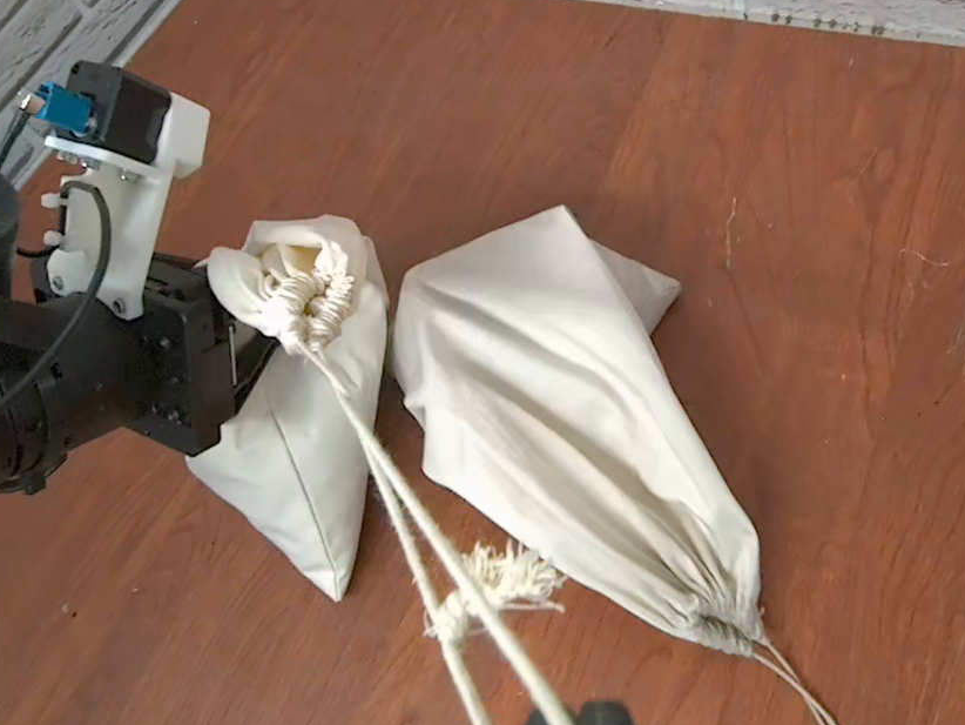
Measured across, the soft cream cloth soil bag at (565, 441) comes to 11.4 cm.
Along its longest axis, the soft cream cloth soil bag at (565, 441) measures 19.0 cm.
